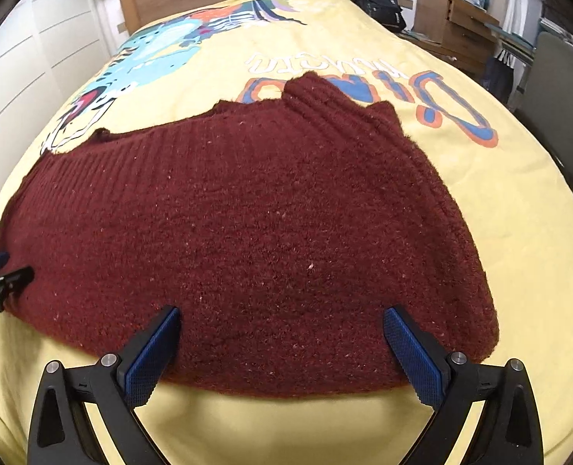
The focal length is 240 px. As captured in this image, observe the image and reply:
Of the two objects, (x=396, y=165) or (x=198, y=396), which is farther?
(x=396, y=165)

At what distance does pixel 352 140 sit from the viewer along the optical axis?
5.68 inches

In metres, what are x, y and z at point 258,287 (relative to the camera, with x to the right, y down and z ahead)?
(-0.013, 0.025, 0.107)

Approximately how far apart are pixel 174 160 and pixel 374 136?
0.138 m

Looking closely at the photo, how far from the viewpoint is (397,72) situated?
30.9cm

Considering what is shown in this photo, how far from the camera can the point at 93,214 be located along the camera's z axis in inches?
5.16

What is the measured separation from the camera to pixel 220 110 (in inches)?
8.06

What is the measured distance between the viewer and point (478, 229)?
0.467 feet

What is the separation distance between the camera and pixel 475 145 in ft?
0.629

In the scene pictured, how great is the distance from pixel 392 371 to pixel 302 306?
54mm

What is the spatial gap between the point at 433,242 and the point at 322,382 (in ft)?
0.295

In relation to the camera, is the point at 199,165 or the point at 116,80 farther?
the point at 116,80

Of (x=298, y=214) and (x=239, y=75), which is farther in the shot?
(x=239, y=75)

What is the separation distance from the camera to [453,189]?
0.534 ft

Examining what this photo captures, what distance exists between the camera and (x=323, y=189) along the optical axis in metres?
0.131

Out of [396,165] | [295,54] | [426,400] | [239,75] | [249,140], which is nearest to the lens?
[426,400]

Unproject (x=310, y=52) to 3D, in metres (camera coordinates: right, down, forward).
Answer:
(0.046, -0.344, 0.359)

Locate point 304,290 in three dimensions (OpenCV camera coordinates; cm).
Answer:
(0.8, 2.7, 10.7)

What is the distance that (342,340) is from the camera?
3.86 inches

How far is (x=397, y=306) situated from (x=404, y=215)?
52 mm

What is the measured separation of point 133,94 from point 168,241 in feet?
1.347

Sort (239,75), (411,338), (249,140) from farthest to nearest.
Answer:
(239,75) → (249,140) → (411,338)

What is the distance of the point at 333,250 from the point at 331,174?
0.159 ft
